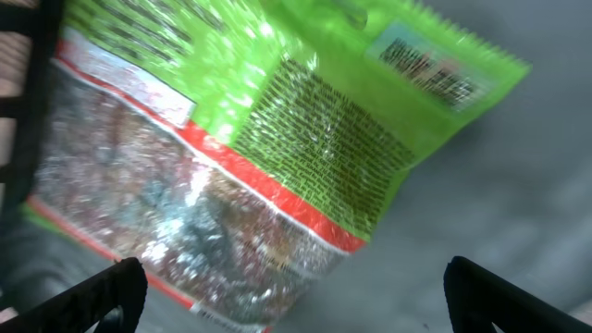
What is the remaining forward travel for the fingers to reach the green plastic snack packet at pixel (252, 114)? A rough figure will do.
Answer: The green plastic snack packet at pixel (252, 114) is 3 cm ahead.
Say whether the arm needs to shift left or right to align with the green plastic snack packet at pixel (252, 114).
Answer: Left.
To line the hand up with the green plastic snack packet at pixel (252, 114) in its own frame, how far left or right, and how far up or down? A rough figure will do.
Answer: Aligning the claw with the green plastic snack packet at pixel (252, 114) in the gripper's frame takes 1 cm left and 4 cm up.
